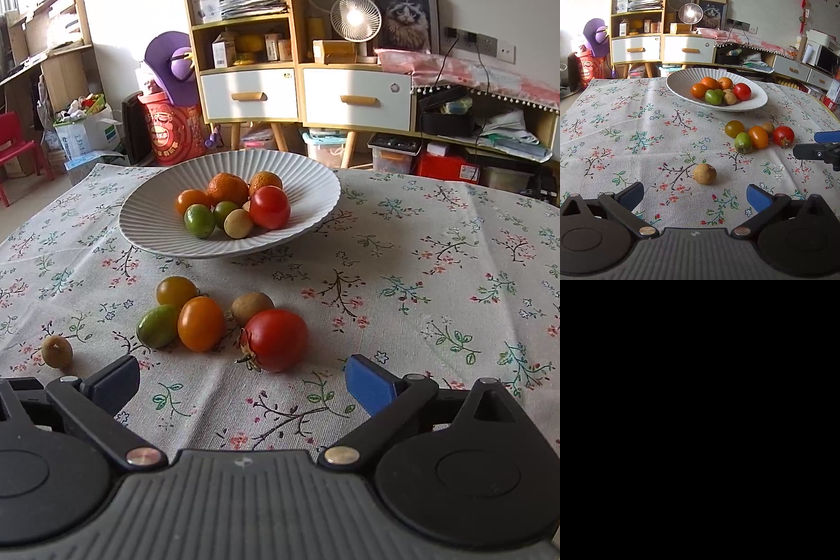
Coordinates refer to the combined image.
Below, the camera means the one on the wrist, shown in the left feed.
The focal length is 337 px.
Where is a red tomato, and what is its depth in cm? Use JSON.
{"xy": [275, 340], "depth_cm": 18.3}
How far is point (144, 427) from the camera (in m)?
0.181
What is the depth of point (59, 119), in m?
1.369
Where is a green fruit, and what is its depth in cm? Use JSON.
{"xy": [157, 326], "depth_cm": 21.6}
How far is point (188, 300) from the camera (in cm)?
24.1
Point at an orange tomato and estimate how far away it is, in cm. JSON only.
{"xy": [201, 323], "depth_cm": 21.1}
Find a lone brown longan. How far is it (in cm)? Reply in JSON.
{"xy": [57, 351], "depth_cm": 21.2}
